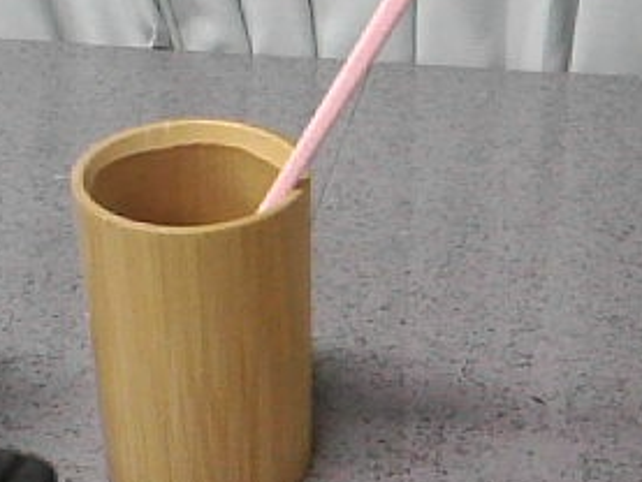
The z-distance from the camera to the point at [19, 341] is 20.9 in.
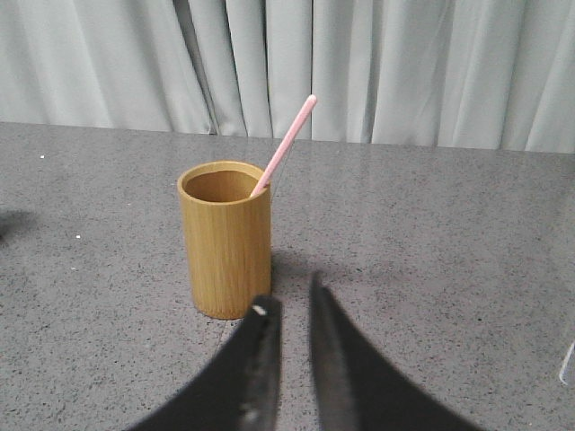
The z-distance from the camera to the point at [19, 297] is 17.9 in.
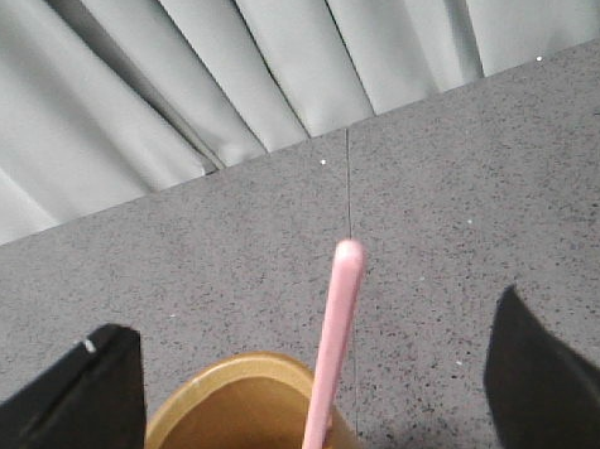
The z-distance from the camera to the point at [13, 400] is 3.4 in.
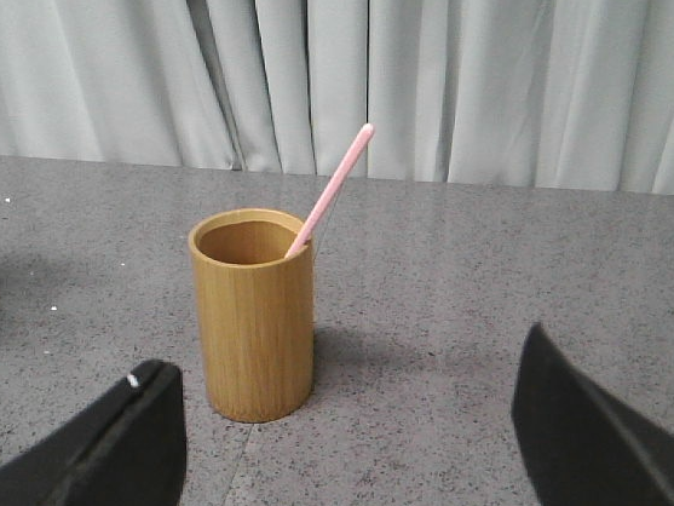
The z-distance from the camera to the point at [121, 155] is 33.8 in.
